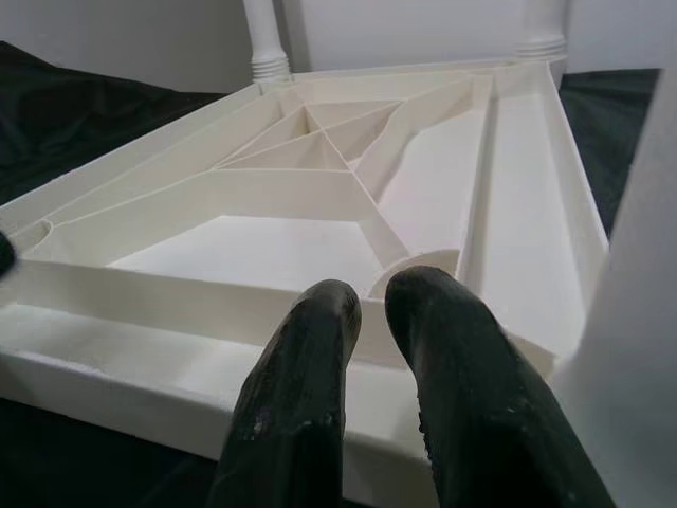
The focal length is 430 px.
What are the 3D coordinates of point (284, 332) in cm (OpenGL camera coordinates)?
(-0.9, -1.5, -7.4)

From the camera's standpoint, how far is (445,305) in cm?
7.7

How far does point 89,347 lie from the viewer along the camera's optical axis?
7.11 inches

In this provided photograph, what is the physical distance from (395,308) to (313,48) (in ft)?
2.03

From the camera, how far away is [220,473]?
58 mm

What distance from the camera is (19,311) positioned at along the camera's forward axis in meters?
0.21

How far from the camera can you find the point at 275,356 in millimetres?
69

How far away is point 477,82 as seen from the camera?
0.42m

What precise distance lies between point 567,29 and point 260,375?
52.2 cm

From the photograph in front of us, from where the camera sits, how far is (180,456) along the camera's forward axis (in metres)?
0.14

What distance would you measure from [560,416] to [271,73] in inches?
23.81

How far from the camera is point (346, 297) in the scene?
3.40 inches

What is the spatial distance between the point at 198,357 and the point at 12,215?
0.14m

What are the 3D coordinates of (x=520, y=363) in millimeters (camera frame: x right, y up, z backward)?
(28, -17, -64)

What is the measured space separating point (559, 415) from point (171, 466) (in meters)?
0.12

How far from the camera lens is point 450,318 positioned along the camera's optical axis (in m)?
0.07

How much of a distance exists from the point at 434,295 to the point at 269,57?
1.915 feet

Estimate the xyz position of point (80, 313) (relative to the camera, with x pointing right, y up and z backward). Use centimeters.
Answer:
(-12.0, -3.1, -19.9)
